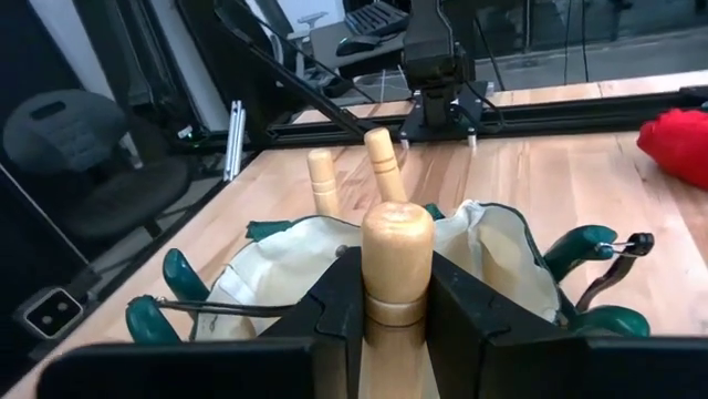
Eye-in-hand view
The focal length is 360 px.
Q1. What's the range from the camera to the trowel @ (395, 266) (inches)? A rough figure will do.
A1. ~3 inches.

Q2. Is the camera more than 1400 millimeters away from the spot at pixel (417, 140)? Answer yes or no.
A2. No.

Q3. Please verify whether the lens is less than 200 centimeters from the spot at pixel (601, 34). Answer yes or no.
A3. No.

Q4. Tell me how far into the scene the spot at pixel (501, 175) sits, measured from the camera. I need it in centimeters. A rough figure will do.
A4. ~47 centimeters.

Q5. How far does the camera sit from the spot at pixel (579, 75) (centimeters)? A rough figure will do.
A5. ~285 centimeters.

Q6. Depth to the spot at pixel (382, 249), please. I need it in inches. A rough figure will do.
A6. ~3 inches.

